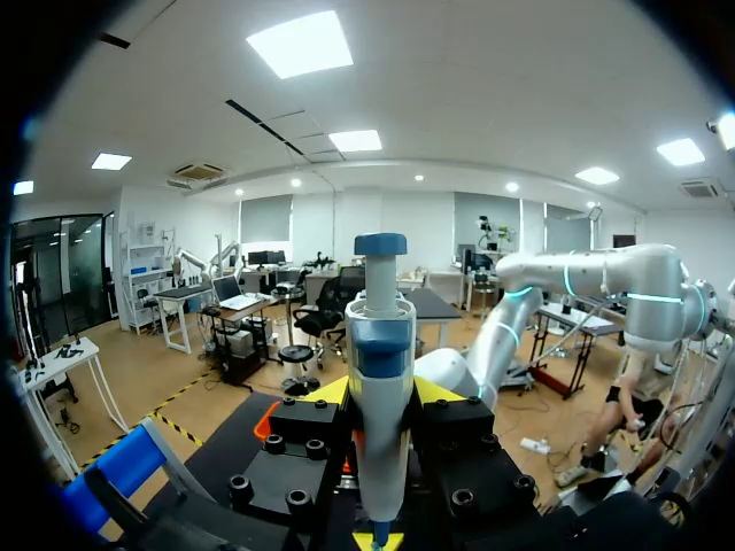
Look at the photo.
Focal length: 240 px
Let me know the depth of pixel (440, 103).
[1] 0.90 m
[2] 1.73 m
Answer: [2]
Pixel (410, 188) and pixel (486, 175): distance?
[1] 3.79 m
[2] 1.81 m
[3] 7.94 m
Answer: [2]
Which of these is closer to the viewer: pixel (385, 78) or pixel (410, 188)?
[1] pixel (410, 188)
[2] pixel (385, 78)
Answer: [2]
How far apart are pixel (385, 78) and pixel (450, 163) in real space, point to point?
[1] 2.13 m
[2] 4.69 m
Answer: [1]
